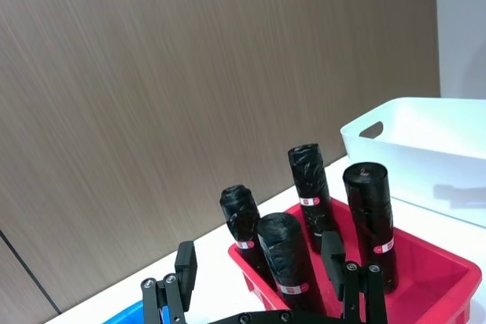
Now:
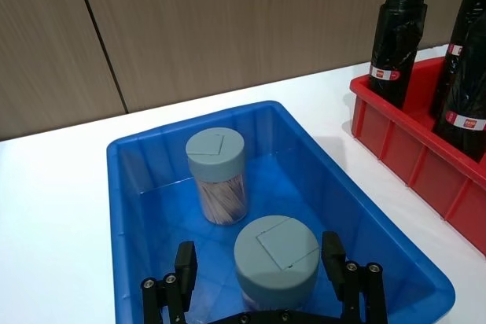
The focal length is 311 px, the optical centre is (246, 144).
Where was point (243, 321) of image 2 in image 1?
on the gripper
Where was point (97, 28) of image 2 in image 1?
[19, 253]
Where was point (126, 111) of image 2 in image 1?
[58, 311]
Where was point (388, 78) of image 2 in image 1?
[246, 247]
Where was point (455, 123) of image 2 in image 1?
[282, 291]
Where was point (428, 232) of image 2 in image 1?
out of view
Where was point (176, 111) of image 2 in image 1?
[104, 299]
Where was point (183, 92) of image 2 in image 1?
[109, 278]
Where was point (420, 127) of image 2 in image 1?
[268, 292]
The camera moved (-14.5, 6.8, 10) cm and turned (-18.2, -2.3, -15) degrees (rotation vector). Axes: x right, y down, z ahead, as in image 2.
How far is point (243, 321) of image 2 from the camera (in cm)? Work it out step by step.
Same point in image 1: it moves with the camera, so can't triangulate
Estimated depth ~ 13.2 cm
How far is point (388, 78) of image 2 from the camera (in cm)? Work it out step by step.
Same point in image 1: (246, 247)
Lens distortion: small
With the camera's turn undone = (246, 247) rotated by (18.2, 2.3, 15) degrees = (245, 144)
Shift in x = 245 - 388 = -143 px
Pixels from centre = 245 - 246 = -1 px
Depth = (focal length * move right - pixels from centre * move ahead) / shift = (311 * (-14.5) - (-1) * 10) / (-143) = (-4509.5 - (-10)) / (-143) = -4499.5 / (-143) = 31.5 cm
